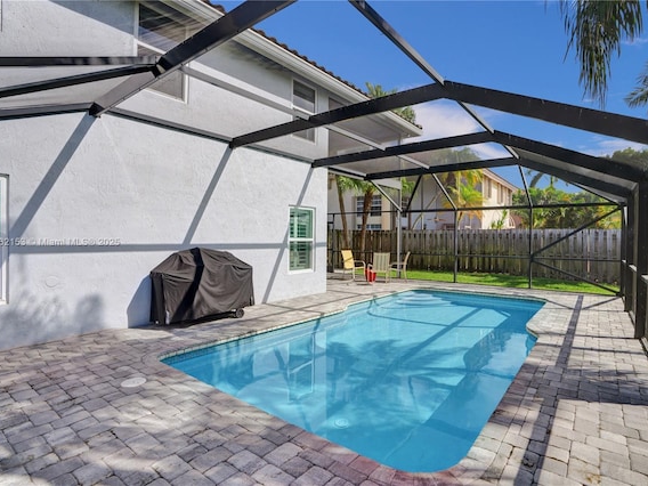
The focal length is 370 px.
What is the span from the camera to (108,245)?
20.6 feet

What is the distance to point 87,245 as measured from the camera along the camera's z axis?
6025 mm

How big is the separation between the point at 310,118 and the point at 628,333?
6699mm

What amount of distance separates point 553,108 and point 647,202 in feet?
8.77

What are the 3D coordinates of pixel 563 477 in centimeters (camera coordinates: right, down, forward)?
(163, 160, 245)

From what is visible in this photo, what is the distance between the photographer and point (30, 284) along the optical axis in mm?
5469

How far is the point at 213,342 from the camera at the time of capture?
19.3 feet

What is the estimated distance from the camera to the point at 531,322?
7243 millimetres

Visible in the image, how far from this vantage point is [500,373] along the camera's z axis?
5380 mm

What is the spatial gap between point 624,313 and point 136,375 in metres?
9.52

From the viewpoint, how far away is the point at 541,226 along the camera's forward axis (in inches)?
874

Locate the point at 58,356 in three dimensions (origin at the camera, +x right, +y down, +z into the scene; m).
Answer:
(-3.50, 1.50, 5.04)

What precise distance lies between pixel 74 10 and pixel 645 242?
921 cm

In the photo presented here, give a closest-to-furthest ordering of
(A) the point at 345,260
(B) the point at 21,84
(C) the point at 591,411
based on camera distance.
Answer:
(C) the point at 591,411 → (B) the point at 21,84 → (A) the point at 345,260

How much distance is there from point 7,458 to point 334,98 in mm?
9389

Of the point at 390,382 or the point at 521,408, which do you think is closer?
the point at 521,408

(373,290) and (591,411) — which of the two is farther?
(373,290)

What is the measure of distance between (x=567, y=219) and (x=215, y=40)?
23.0 meters

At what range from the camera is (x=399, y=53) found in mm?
4061

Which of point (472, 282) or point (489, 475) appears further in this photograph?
point (472, 282)

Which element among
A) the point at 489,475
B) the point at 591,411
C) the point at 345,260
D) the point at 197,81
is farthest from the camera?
the point at 345,260

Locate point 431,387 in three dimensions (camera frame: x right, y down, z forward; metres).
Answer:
(1.48, 1.97, 4.98)

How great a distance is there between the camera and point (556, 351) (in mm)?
5356
